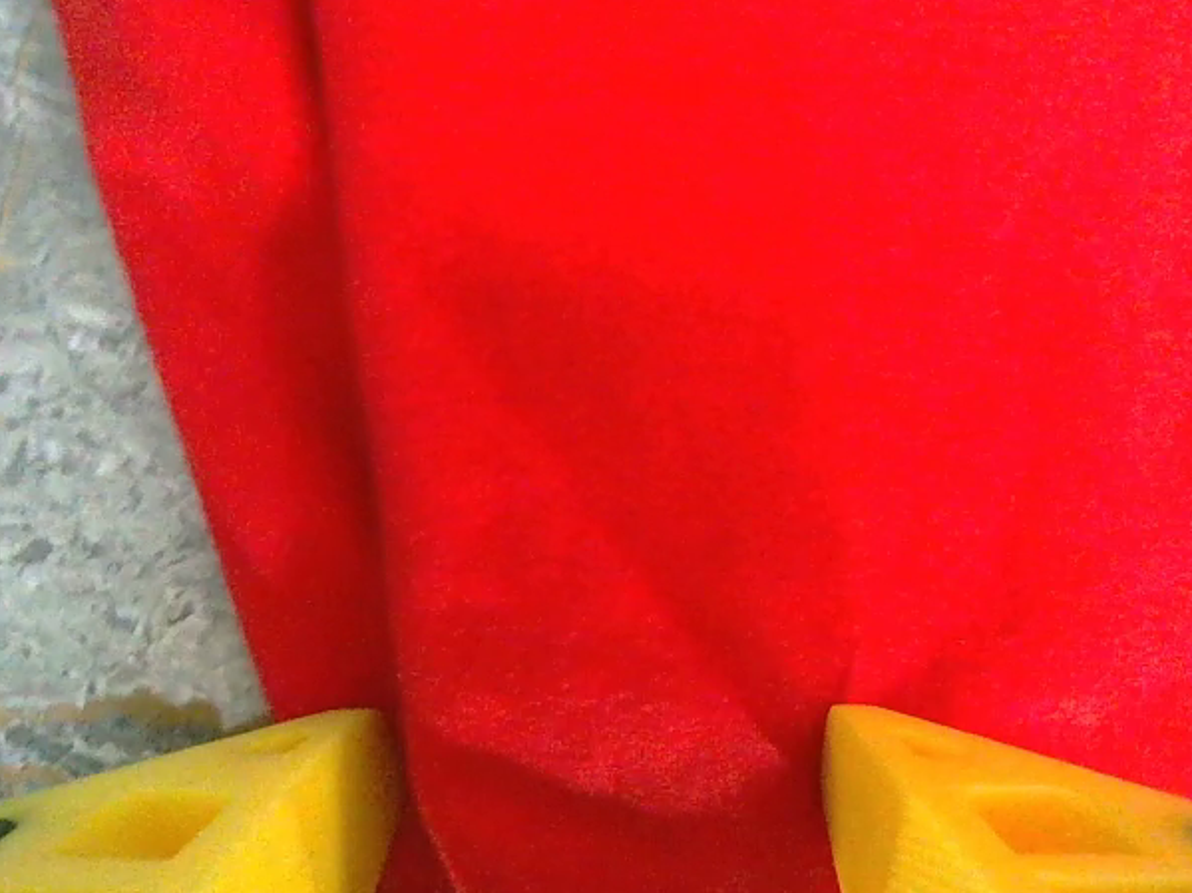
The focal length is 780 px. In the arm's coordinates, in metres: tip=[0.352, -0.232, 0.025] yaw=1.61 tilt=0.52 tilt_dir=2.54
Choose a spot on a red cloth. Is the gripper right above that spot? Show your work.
Red cloth: pixel (677, 366)
Spot straight below the gripper: (597, 750)
Error right in the picture ≈ 0.008 m
Error up in the picture ≈ 0.045 m
Picture right, in the arm's axes = (cos(yaw), sin(yaw)) = (cos(1.61), sin(1.61)) = (-0.039, 0.999)
Picture up, in the arm's axes = (-sin(yaw), cos(yaw)) = (-0.999, -0.039)
Move = error right · picture right + error up · picture up = 0.008 · (-0.039, 0.999) + 0.045 · (-0.999, -0.039) = (-0.045, 0.006) m
New position = tip + move = (0.352, -0.232) + (-0.045, 0.006) = (0.307, -0.226) m
Length of the move = √((-0.045)² + 0.006²) = 0.045 m
Lined up (within 0.02 m)? 0.045 ≥ 0.02, so no
